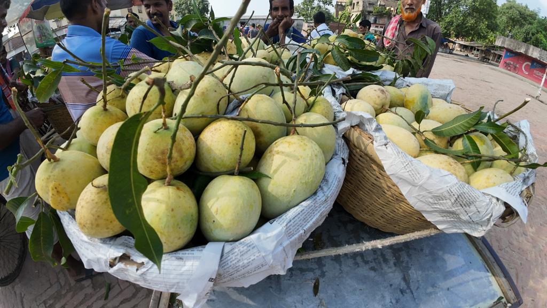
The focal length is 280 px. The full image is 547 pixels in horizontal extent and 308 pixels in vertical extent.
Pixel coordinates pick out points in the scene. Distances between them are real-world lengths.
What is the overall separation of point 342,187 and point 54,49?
1906mm

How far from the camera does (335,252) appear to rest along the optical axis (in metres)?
1.00

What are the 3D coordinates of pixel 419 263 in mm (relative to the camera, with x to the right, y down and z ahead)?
(687, 514, 1313)

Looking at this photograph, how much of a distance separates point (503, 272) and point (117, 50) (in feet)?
8.01

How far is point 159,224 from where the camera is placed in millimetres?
779

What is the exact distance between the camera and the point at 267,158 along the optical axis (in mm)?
1035

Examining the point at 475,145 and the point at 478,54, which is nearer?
the point at 475,145

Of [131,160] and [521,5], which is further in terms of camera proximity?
[521,5]

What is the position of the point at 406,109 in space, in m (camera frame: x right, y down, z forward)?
(0.79, -0.27, 1.66)

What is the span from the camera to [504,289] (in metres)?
1.30

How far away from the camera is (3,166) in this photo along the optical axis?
5.77 feet

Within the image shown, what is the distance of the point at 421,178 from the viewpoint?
1.02 m

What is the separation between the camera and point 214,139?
0.96m

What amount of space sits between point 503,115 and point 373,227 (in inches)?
32.6

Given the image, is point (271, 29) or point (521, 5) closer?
point (271, 29)

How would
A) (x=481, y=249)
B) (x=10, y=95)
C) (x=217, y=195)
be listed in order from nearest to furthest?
(x=217, y=195), (x=481, y=249), (x=10, y=95)

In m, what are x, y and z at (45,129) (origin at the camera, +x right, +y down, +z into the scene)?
(-2.41, -0.26, 2.95)

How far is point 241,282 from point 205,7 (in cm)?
4752

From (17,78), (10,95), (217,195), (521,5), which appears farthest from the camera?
(521,5)

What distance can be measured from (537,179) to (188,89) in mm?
4881

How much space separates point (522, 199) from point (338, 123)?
0.75m

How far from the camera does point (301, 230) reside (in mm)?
906

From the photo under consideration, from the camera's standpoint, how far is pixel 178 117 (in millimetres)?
644
